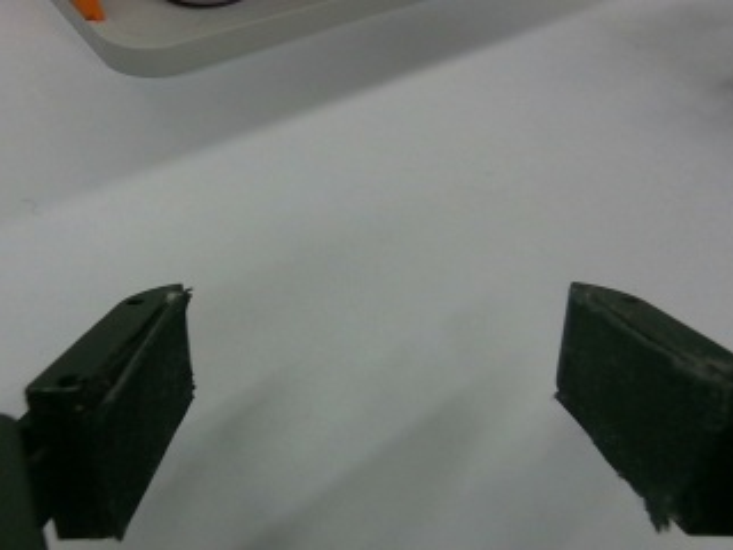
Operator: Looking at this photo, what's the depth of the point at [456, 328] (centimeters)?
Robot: 14.1 centimeters.
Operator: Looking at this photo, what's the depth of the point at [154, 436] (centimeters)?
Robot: 7.5 centimeters.
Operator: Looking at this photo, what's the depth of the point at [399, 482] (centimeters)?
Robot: 11.4 centimeters.
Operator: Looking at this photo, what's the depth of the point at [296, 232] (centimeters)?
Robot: 15.4 centimeters.
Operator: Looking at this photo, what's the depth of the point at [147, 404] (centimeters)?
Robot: 7.2 centimeters.
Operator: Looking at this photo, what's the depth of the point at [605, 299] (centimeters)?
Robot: 8.2 centimeters.
